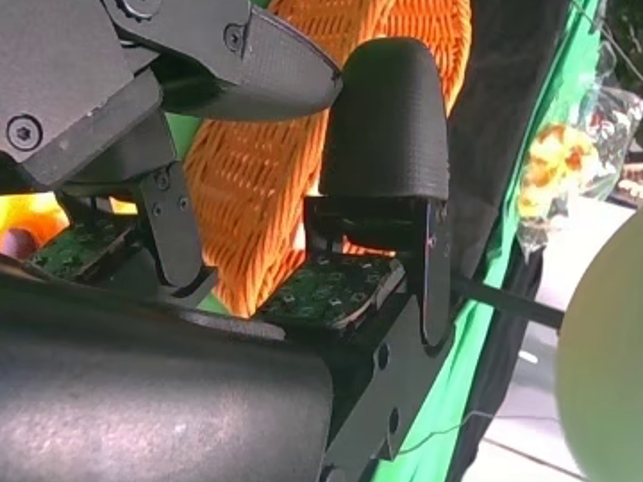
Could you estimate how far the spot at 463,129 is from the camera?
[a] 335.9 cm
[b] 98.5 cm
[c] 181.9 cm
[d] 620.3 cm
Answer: [b]
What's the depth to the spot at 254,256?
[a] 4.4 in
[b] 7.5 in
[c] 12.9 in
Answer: [c]
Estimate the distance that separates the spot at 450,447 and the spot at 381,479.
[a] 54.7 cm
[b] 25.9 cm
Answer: [b]
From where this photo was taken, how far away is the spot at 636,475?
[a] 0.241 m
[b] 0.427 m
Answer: [a]
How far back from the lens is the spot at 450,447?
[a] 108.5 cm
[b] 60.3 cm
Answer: [a]
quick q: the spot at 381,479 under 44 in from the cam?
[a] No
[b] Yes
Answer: [b]
